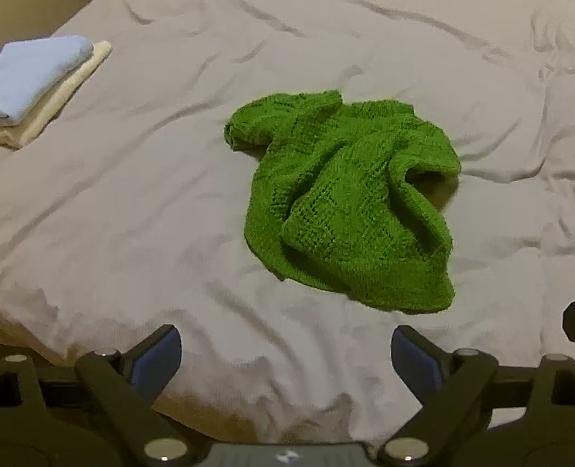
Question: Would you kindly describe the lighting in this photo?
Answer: Soft, fairly even, slightly dim

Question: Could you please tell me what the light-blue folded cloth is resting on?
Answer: The light-blue folded cloth is resting on top of a cream-coloured folded cloth.

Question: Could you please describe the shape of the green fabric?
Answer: It is an irregular, crumpled shape with several folds.

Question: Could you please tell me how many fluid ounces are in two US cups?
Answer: There are 16 US fluid ounces in two US cups.

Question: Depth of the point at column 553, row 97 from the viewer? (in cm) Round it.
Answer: Roughly 54 centimetres.

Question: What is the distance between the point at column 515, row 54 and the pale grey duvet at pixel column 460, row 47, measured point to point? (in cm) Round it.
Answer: Around 11 centimetres, point to point.

